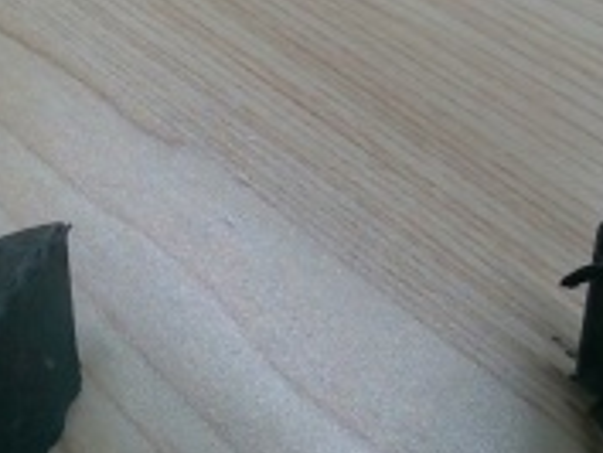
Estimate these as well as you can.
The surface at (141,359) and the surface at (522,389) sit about 5.4 centimetres from each other.
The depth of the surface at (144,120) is 12.5 centimetres.
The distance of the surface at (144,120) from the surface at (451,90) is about 5.3 centimetres.
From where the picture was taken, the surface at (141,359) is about 10.4 centimetres away.
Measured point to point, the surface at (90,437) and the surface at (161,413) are 1.0 centimetres apart.
